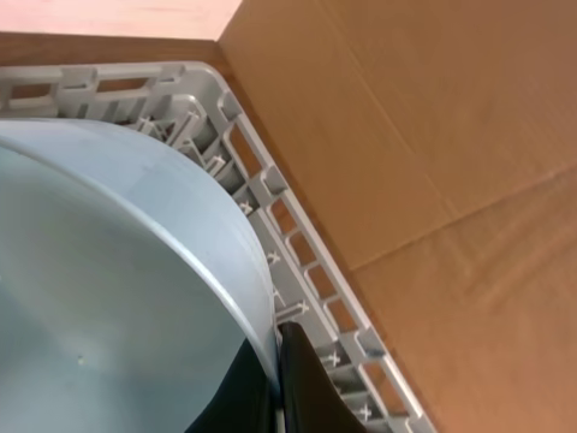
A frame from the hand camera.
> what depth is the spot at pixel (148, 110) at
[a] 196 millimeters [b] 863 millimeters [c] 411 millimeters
[c]
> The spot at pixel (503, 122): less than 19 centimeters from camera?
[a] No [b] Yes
[a]
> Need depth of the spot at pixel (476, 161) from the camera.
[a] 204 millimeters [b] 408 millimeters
[b]
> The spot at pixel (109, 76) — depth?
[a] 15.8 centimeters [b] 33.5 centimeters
[b]
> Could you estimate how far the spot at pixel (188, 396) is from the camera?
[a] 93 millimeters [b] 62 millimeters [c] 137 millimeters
[c]
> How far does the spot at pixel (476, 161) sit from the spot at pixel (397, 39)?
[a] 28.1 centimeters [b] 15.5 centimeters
[b]
